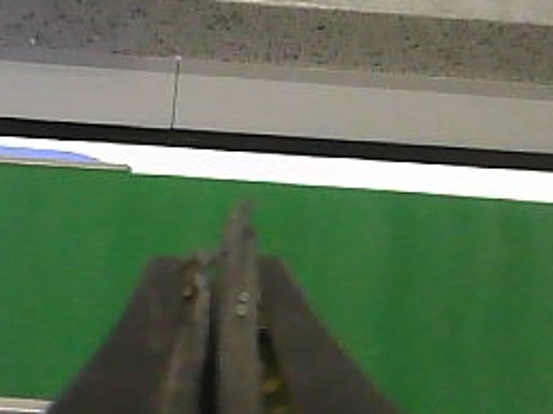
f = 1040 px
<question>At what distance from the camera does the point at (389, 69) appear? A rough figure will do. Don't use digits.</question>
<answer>sixty-one centimetres</answer>
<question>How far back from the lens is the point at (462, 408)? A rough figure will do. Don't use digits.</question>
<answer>thirty-three centimetres</answer>
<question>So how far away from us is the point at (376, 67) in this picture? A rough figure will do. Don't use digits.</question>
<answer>sixty-one centimetres</answer>
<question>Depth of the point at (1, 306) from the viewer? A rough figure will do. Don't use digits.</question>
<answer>thirty-five centimetres</answer>
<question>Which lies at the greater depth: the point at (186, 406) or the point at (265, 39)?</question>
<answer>the point at (265, 39)</answer>
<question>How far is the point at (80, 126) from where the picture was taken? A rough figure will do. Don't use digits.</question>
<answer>sixty-three centimetres</answer>
